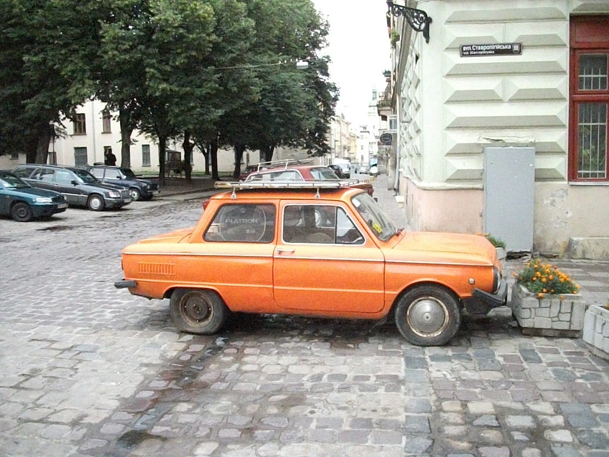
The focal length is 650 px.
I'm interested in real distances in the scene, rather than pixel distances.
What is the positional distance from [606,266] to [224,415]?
7.49m

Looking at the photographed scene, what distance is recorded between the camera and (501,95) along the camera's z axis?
10844 mm

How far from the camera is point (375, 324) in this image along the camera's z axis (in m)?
7.11

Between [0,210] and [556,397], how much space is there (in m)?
18.3

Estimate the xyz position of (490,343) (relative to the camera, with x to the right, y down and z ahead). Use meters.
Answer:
(1.81, 1.12, 6.34)

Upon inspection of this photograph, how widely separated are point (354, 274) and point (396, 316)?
58cm

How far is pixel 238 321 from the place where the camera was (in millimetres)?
7305

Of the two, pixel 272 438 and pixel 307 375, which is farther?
pixel 307 375

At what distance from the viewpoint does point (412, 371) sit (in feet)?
18.4

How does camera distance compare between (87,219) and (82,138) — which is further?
(82,138)

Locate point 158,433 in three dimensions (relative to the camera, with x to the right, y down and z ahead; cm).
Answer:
(-102, 143, 453)

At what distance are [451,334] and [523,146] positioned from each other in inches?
221

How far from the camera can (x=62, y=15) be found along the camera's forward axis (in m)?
27.0

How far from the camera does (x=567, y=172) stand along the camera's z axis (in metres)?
10.9

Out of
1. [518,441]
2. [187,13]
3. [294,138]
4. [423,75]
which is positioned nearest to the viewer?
[518,441]

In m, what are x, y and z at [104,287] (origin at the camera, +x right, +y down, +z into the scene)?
(-2.91, 0.86, 9.46)

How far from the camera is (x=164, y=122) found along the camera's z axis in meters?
31.8

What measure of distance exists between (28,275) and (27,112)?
20559 mm

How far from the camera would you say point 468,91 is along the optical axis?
1086cm

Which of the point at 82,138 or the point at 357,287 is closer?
the point at 357,287

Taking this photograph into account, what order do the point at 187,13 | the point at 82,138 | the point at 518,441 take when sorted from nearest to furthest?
the point at 518,441 → the point at 187,13 → the point at 82,138

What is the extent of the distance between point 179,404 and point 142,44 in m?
24.8

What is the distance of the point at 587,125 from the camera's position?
10953mm
